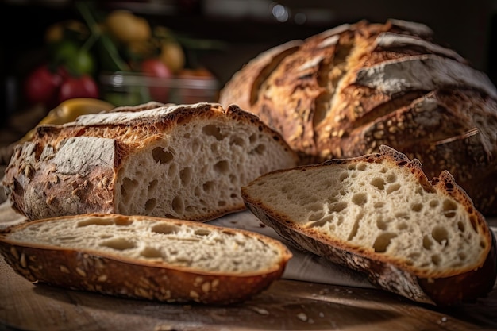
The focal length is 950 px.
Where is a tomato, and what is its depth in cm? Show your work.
Location: (42, 86)
Edges: (36, 103), (48, 66)
Apparent size = √((48 − 36)² + (103 − 66)²) = 39 px
Physical size ≈ 4.4 cm
Distance = focal length × physical size ÷ apparent size = 950 × 4.4 ÷ 39 = 107.2 cm
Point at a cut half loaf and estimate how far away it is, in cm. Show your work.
Location: (383, 224)
Edges: (254, 181), (495, 262)
Apparent size = √((495 − 254)² + (262 − 181)²) = 254 px
Physical size ≈ 13.3 cm
Distance = focal length × physical size ÷ apparent size = 950 × 13.3 ÷ 254 = 49.7 cm
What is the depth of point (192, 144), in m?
0.590
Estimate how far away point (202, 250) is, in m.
0.473
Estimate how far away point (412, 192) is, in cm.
50.5
